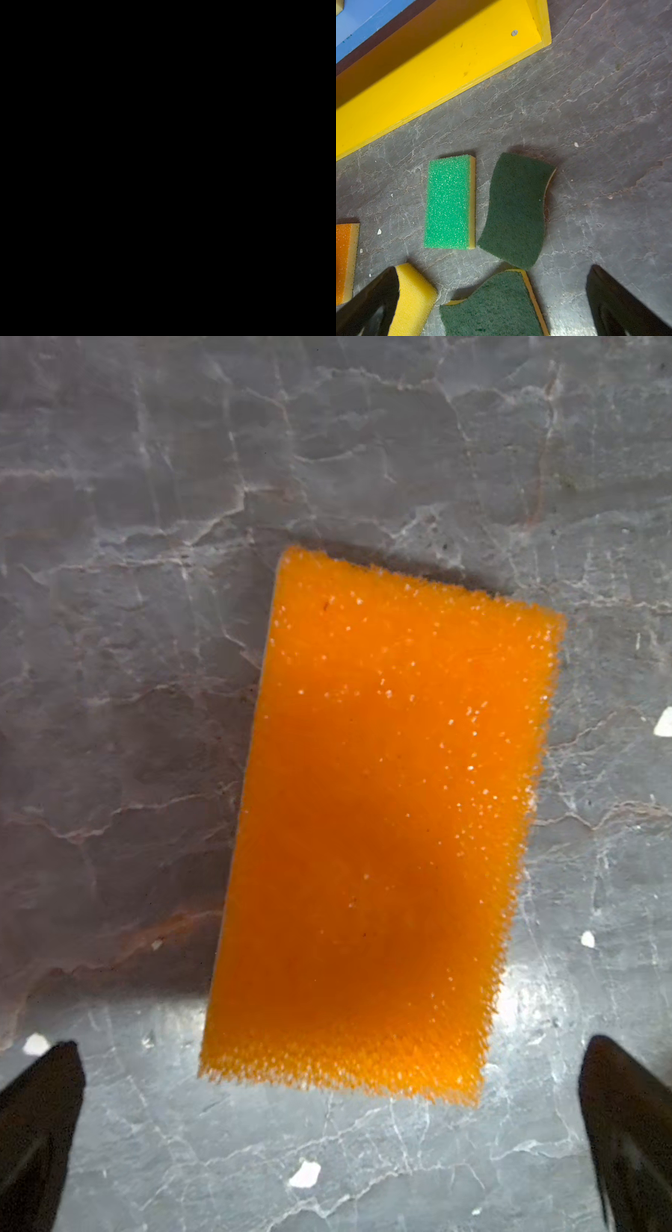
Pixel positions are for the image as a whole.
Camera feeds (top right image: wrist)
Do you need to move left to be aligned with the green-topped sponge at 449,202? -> yes
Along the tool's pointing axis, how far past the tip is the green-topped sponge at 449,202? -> Around 151 millimeters to go.
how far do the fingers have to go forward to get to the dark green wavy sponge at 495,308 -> Something like 59 millimeters.
